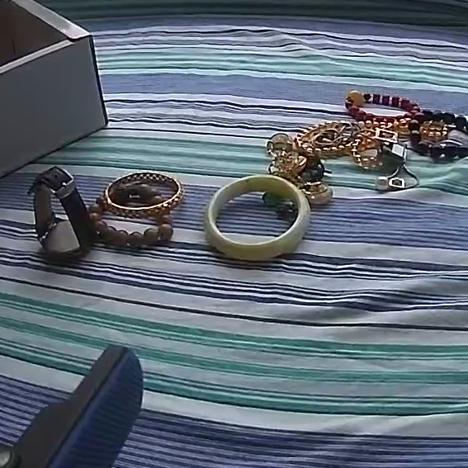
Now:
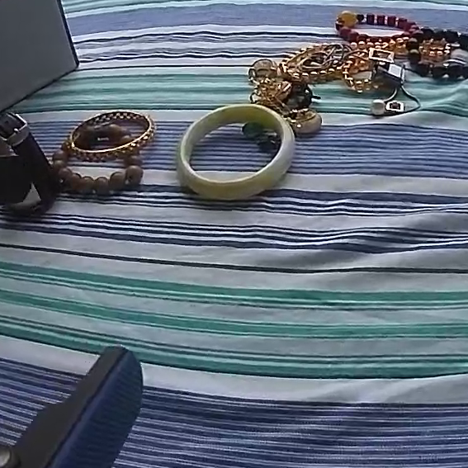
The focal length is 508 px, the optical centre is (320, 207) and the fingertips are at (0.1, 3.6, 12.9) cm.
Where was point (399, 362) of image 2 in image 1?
[397, 403]
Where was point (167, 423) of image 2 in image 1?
[198, 447]
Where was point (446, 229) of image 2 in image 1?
[438, 293]
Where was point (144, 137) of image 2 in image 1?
[174, 199]
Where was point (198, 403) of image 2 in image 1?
[225, 431]
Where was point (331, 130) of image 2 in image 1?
[340, 203]
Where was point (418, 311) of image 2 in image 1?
[413, 361]
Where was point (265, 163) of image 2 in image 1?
[283, 229]
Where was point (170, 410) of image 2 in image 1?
[200, 437]
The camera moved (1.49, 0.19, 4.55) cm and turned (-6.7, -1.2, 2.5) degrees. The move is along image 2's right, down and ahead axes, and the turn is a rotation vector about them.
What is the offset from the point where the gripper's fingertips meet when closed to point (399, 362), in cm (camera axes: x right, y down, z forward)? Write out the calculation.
In image 1: (397, 403)
Lens distortion: too large to triangulate
Depth by eye ≈ 22.3 cm
Right of the camera ≈ 3.7 cm
Down from the camera ≈ 7.1 cm
From the fingertips = (right, down, depth) - fingertips = (3.7, 7.1, 22.3) - (0.1, 3.6, 12.9) = (3.6, 3.5, 9.4) cm
Between the fingers? no
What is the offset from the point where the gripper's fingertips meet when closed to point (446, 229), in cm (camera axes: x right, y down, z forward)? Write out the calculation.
In image 1: (438, 293)
Lens distortion: small
With the camera's turn undone = (438, 293) rotated by (6.7, 1.2, -2.5) degrees = (450, 228)
Parallax in x = 450 - 446 = 4 px, too small to triangulate
Depth by eye ≈ 27.7 cm
Right of the camera ≈ 7.0 cm
Down from the camera ≈ 1.3 cm
From the fingertips = (right, down, depth) - fingertips = (7.0, 1.3, 27.7) - (0.1, 3.6, 12.9) = (6.9, -2.3, 14.8) cm
Between the fingers? no
